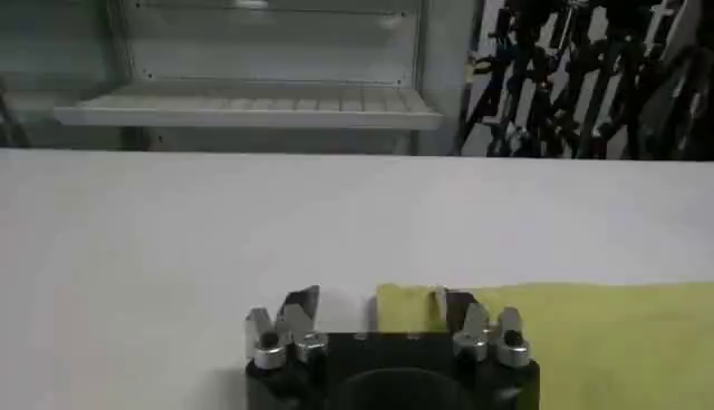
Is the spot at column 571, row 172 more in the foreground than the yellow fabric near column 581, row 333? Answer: No.
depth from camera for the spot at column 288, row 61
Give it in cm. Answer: 117.9cm.
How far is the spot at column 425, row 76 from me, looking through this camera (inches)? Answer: 41.2in.
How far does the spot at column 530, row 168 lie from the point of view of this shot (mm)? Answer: 442mm.
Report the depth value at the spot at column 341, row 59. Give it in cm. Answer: 118.8cm.
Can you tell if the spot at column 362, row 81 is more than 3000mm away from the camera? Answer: No.
